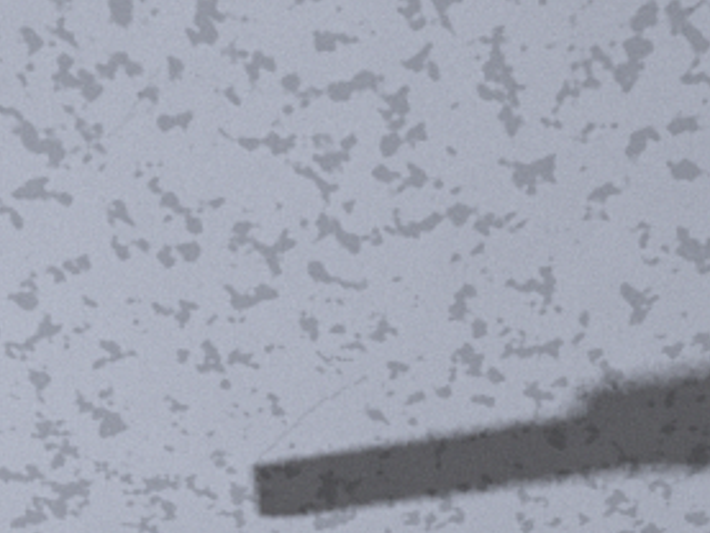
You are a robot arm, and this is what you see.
Tell me the distance from the camera to the spot at x=306, y=37. Use centimeters. Just the number.
Answer:
12.9
Which is at less depth: the spot at x=695, y=183 or the spot at x=642, y=454?
Answer:
spot at x=695, y=183
Find the distance between the spot at x=434, y=516 and the camera. Use centimeters. Just the number.
Answer:
16.5
What's the camera depth reading for the spot at x=434, y=234? Use centimeters. Just the number.
Answer:
14.1
How far from the camera would you say the spot at x=478, y=349 is? Use centimeters. Just the number.
Answer:
15.0
camera to the spot at x=11, y=267 distance pls
Use centimeters. Just the number.
Answer:
14.4
